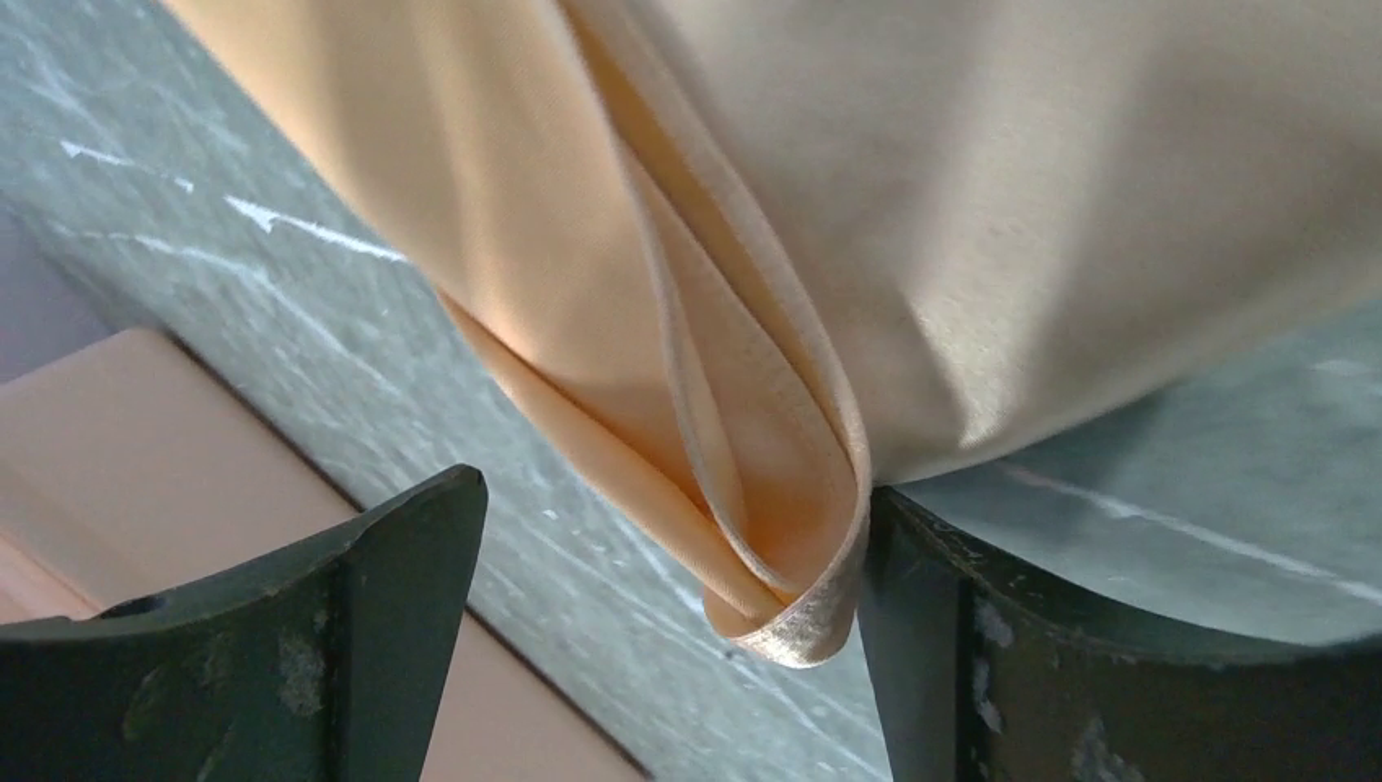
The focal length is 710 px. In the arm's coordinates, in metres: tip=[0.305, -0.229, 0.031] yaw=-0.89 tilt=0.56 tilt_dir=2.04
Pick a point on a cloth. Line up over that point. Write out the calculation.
Cloth: pixel (822, 240)
Going straight down, the gripper lands at: (660, 477)
Offset right in the picture: about 0.022 m
Offset up in the picture: about 0.058 m
Picture right, in the arm's axes = (cos(yaw), sin(yaw)) = (cos(-0.89), sin(-0.89)) = (0.629, -0.777)
Picture up, in the arm's axes = (-sin(yaw), cos(yaw)) = (0.777, 0.629)
Move = offset right * picture right + offset up * picture up = 0.022 * (0.629, -0.777) + 0.058 * (0.777, 0.629) = (0.059, 0.019) m
Goal = tip + move = (0.305, -0.229) + (0.059, 0.019) = (0.364, -0.210) m
Length of the move = sqrt(0.059^2 + 0.019^2) = 0.062 m
Lined up already (within 0.02 m)? 0.062 >= 0.02, so no
